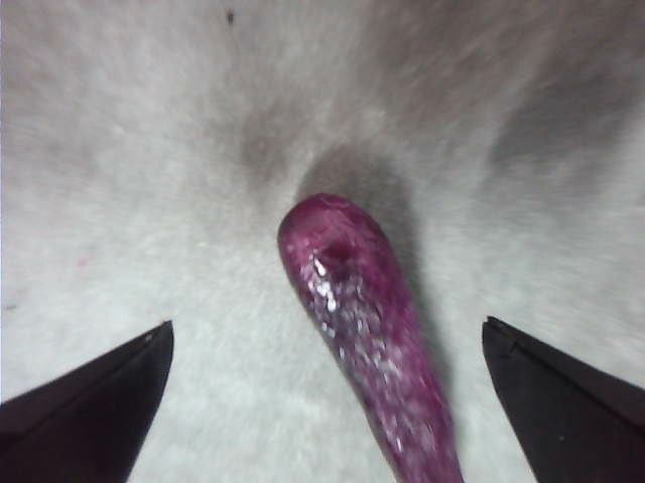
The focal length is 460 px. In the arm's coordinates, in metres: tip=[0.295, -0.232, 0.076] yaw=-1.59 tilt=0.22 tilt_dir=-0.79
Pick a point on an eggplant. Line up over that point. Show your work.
Eggplant: pixel (358, 322)
Where the gripper would land: (317, 303)
Gap right in the image ≈ 0.014 m
Gap up in the image ≈ -0.008 m
Image right, in the arm's axes = (cos(yaw), sin(yaw)) = (cos(-1.59), sin(-1.59)) = (-0.019, -1.000)
Image up, in the arm's axes = (-sin(yaw), cos(yaw)) = (1.000, -0.019)
Move = gap right × image right + gap up × image up = 0.014 × (-0.019, -1.000) + (-0.008) × (1.000, -0.019) = (-0.008, -0.014) m
New position = tip + move = (0.295, -0.232) + (-0.008, -0.014) = (0.287, -0.246) m
Length of the move = √((-0.008)² + (-0.014)²) = 0.016 m
Lined up already (within 0.02 m)? 0.016 < 0.02, so yes
